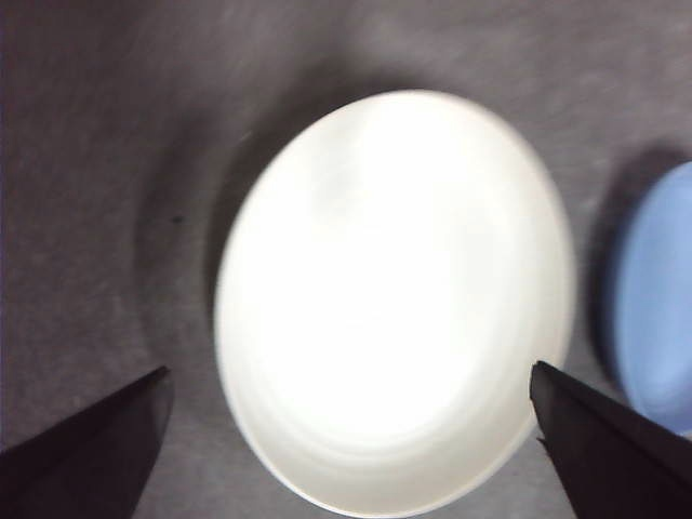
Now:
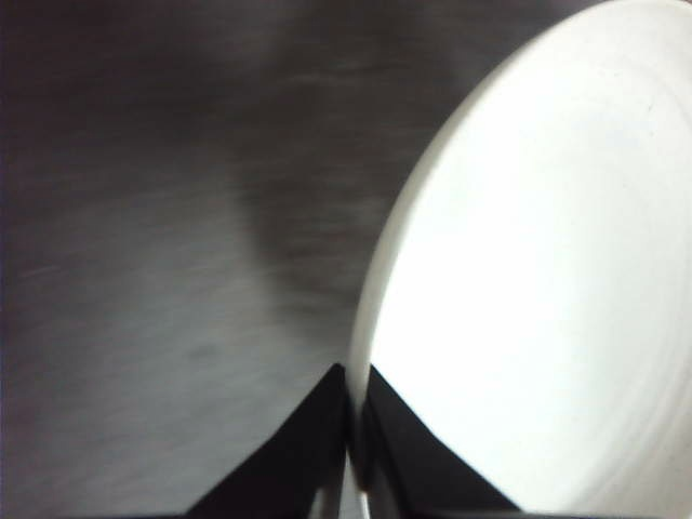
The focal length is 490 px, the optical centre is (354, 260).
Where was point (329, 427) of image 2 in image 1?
on the gripper
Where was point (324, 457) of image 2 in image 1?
on the gripper
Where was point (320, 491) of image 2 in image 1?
on the gripper
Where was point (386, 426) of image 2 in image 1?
on the gripper
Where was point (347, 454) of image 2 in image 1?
on the gripper
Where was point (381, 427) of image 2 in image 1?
on the gripper
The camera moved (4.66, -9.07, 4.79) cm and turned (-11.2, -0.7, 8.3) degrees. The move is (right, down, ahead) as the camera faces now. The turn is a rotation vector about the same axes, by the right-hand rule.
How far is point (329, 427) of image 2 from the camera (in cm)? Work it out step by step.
In image 1: it moves with the camera, so can't triangulate
Depth ~ 8.9 cm
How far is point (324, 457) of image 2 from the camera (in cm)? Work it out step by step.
In image 1: it moves with the camera, so can't triangulate
Depth ~ 8.4 cm
